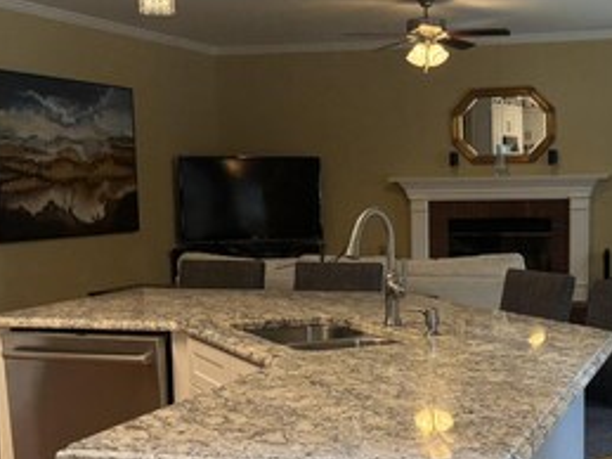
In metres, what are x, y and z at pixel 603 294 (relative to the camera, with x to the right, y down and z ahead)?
(1.01, 0.22, 3.34)

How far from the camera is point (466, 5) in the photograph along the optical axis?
7543 mm

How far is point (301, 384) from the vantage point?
7.25ft

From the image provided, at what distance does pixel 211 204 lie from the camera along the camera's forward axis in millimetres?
9452

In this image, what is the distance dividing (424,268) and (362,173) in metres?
4.18

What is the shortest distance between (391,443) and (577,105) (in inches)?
306

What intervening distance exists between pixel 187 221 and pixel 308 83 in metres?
1.79

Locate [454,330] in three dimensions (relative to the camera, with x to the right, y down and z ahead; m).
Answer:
(0.44, 0.30, 2.95)

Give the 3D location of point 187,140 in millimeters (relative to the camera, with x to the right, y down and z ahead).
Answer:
(-1063, -805, 9758)

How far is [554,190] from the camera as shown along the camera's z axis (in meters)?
8.90

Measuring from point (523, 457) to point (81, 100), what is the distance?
23.0 ft

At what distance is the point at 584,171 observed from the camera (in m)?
8.94

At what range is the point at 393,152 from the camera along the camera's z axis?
9.66 meters

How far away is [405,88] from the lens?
9.57m

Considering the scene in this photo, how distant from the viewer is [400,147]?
963 cm

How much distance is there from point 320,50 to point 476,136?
1.71m

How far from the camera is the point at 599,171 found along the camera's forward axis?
8.89 metres

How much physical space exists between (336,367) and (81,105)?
20.2 ft
